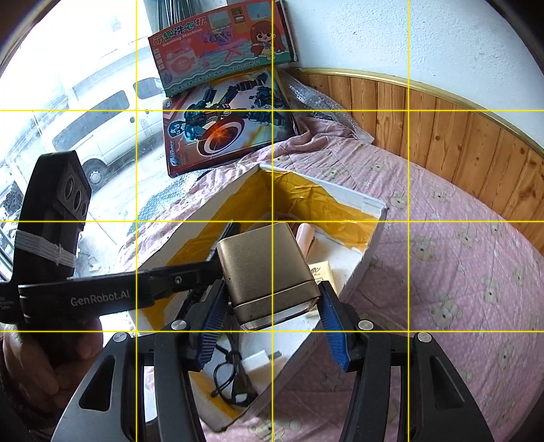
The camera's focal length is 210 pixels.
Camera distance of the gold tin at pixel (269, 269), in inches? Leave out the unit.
4.5
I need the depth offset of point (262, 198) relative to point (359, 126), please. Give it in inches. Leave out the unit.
-7.8
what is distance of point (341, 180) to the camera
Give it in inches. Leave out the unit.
17.5
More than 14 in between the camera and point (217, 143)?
yes
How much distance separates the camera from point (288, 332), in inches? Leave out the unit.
10.3
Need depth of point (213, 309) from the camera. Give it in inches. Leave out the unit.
3.5
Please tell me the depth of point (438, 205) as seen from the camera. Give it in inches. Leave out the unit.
13.9
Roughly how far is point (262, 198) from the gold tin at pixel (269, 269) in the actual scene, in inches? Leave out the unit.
10.7
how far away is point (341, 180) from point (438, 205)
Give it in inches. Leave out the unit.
9.2
